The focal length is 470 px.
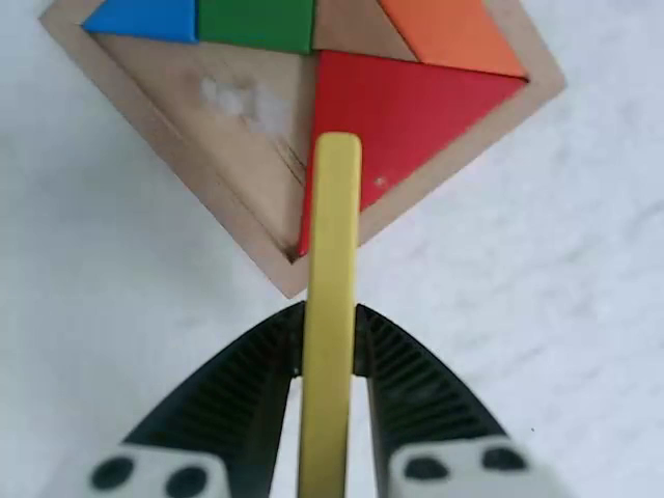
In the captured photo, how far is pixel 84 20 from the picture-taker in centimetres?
15.4

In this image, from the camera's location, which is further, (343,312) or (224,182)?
(224,182)

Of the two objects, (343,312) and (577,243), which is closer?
(343,312)

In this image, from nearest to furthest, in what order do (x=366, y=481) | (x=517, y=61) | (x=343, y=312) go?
(x=343, y=312), (x=517, y=61), (x=366, y=481)

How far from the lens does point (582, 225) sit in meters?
0.195

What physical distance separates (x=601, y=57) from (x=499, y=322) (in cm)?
11.1

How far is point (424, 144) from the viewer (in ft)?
0.562

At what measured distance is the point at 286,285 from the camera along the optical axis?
187mm

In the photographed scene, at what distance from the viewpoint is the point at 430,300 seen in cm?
19.8

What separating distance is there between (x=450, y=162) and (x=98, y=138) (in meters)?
0.128

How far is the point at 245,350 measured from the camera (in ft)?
0.356

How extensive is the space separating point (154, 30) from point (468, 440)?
0.487 feet

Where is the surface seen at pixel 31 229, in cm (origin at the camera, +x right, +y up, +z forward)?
(-10.9, 0.4, 17.5)

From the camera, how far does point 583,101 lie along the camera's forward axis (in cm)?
18.2

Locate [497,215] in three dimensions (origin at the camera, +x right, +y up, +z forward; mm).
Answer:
(69, 11, 190)

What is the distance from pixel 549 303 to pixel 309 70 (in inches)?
5.47

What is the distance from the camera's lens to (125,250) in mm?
180

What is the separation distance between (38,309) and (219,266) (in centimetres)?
7.2

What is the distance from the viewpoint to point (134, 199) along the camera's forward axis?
0.175 m

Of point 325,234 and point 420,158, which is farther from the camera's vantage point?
point 420,158

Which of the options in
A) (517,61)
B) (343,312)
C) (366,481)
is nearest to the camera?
(343,312)

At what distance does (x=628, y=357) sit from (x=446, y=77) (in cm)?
15.3

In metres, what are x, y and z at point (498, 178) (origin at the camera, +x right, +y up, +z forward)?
(0.068, 0.025, 0.186)
